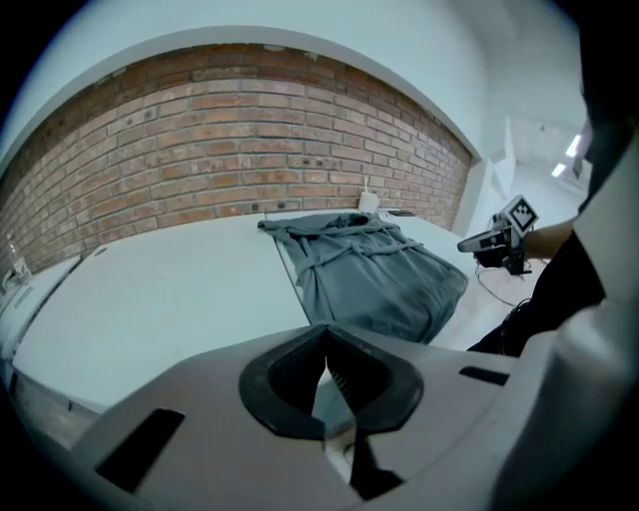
Operator: 80 centimeters — is the spot at pixel (x=333, y=242) closer than that to the camera? Yes or no?
Robot: yes
Operator: Please report the distance between the lens and the spot at pixel (x=295, y=310). I need it in cm. Roughly is fine.
Robot: 20
Operator: Looking at this photo, what's the depth of the spot at pixel (x=414, y=211)? I need it in cm. Roughly is fine.
Robot: 101
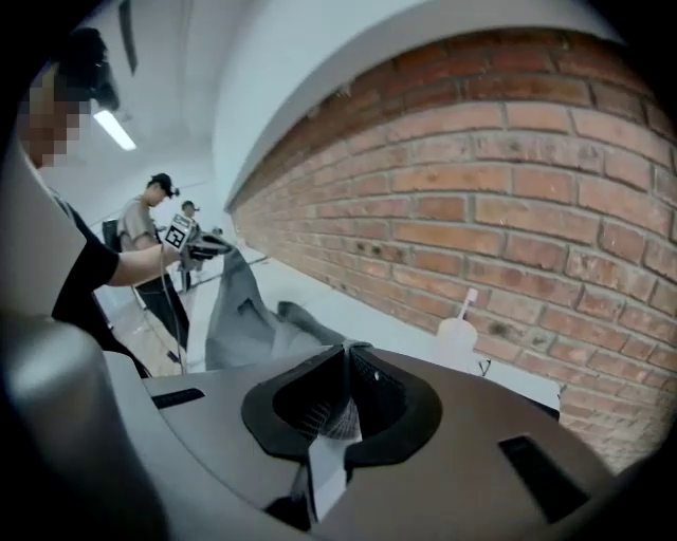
Operator: 57 centimeters — is the spot at pixel (x=441, y=283) closer than that to the camera? Yes or no?
Robot: yes
Operator: Please report the distance between the lens and the spot at pixel (x=425, y=358). I need it in cm. Roughly is fine.
Robot: 33
Operator: Looking at this photo, what's the depth of the spot at pixel (x=469, y=367)? I need it in cm. Roughly is fine.
Robot: 27
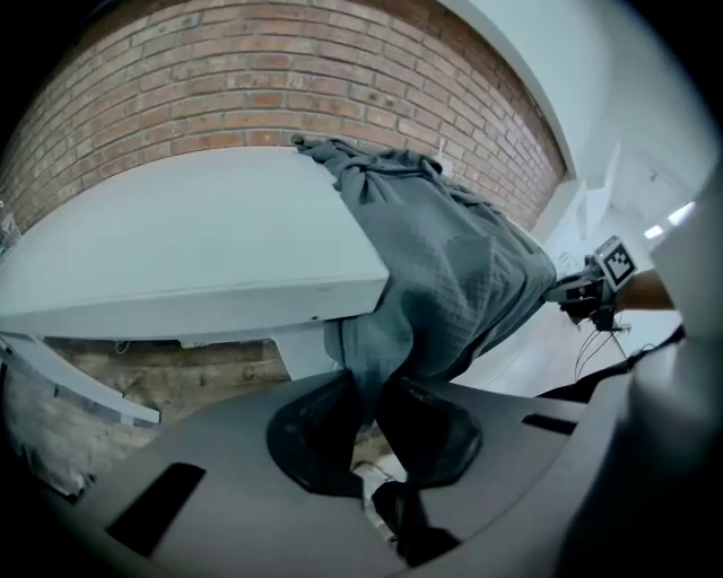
Operator: 30 centimeters — is the spot at pixel (x=366, y=141) closer than that to the camera? Yes or no?
Robot: no
Operator: Please report the distance between the lens and the spot at pixel (x=485, y=189). I need it in cm. Roughly is fine.
Robot: 76
Operator: Looking at this photo, what's the depth of the spot at pixel (x=372, y=132)? I need it in cm. Roughly is fine.
Robot: 45
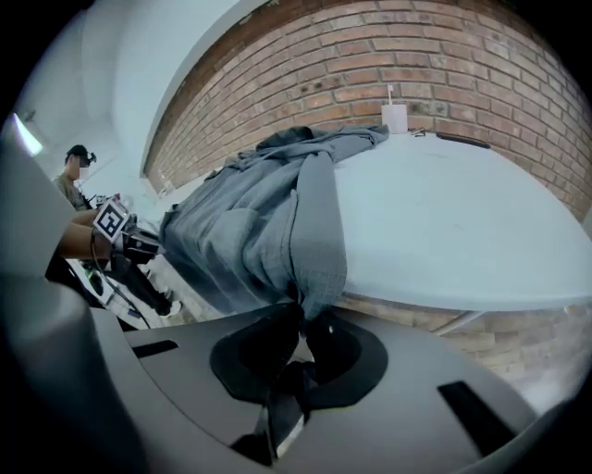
Operator: 16 centimeters — is the spot at pixel (x=297, y=141) closer than that to the camera? Yes or no?
Robot: no
Operator: Please report the distance between the lens and the spot at pixel (x=307, y=118). I need it in cm. Roughly is fine.
Robot: 48
Operator: Looking at this photo, what's the depth of the spot at pixel (x=288, y=142)? I need it in cm. Roughly is fine.
Robot: 33
